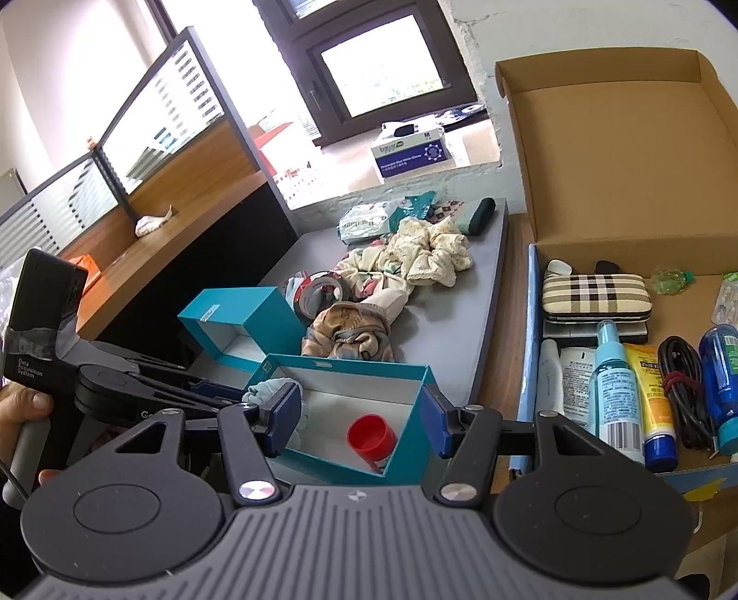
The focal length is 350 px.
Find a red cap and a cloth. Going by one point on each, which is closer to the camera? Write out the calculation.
Red cap: pixel (370, 436), depth ~ 22.3 cm
Cloth: pixel (349, 330), depth ~ 29.8 cm
Compare the depths: 22.3 < 29.8
Closer to the camera: red cap
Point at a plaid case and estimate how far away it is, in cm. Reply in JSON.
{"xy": [572, 298], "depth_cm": 25.5}
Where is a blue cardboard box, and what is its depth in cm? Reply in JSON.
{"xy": [229, 309], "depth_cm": 33.9}
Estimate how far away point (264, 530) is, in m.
0.043
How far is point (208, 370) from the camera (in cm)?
43.8
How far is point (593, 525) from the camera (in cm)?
3.8
